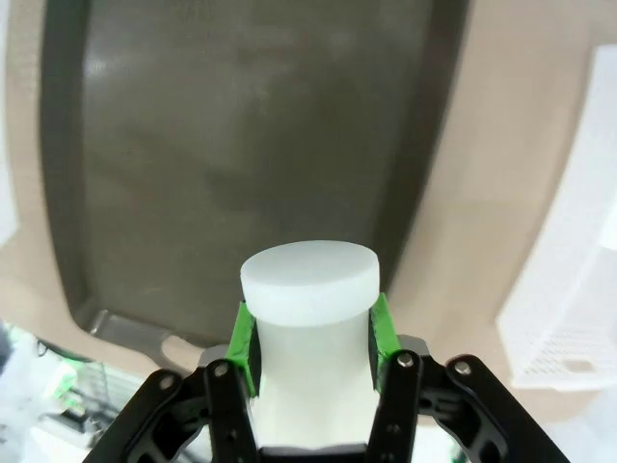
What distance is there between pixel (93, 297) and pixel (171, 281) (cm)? about 10.0 cm
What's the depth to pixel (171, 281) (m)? about 0.291 m
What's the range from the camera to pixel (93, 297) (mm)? about 305 mm
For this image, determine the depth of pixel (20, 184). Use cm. about 25.2 cm
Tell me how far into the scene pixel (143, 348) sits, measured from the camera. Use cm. about 30.9 cm
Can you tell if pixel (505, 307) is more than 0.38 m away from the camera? no
